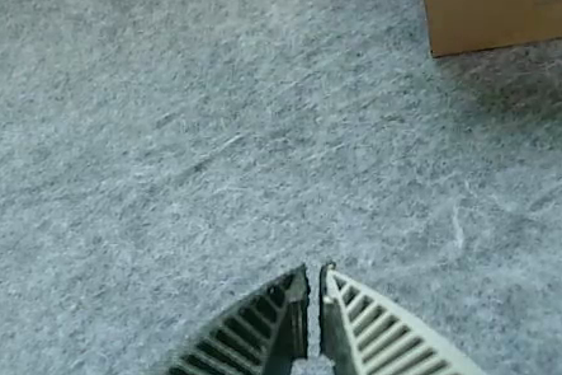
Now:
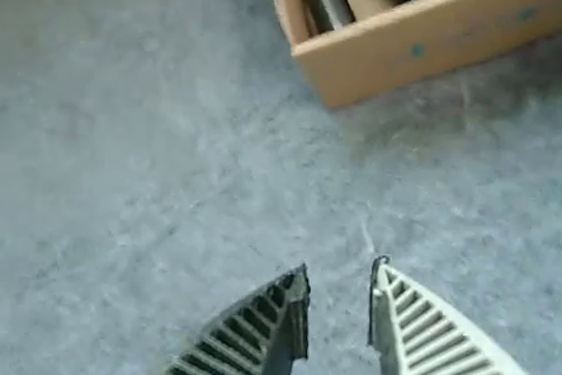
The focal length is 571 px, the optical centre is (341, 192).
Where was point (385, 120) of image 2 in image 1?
[509, 80]
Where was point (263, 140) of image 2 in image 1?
[340, 78]
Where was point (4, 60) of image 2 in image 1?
out of view
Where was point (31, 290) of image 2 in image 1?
[14, 205]
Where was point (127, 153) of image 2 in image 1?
[169, 65]
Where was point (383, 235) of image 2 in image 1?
[480, 229]
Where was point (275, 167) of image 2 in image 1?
[350, 114]
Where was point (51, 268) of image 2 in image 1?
[45, 184]
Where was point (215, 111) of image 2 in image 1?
[287, 33]
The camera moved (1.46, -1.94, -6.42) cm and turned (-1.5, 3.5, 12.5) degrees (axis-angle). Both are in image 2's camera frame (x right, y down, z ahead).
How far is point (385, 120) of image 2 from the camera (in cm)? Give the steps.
Same point in image 1: (509, 80)
Lens distortion: small
Without the rotation = (509, 80) rotated by (1.5, -3.5, -12.5) degrees = (444, 36)
Disparity in y = 36 - 120 = -84 px
Pixels from centre = 36 - 192 = -156 px
Depth = (focal length * move down - pixels from centre * move ahead) / disparity = (571 * (-1.94) - (-156) * (-6.42)) / (-84) = (-1107.74 - 1001.52) / (-84) = -2109.26 / (-84) = 25.1 cm
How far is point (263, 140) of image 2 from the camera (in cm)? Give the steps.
Same point in image 1: (340, 78)
Lens distortion: small
Without the rotation = (340, 78) rotated by (1.5, -3.5, -12.5) degrees = (279, 69)
Disparity in y = 69 - 140 = -71 px
Pixels from centre = 69 - 192 = -123 px
Depth = (focal length * move down - pixels from centre * move ahead) / disparity = (571 * (-1.94) - (-123) * (-6.42)) / (-71) = (-1107.74 - 789.66) / (-71) = -1897.4 / (-71) = 26.7 cm
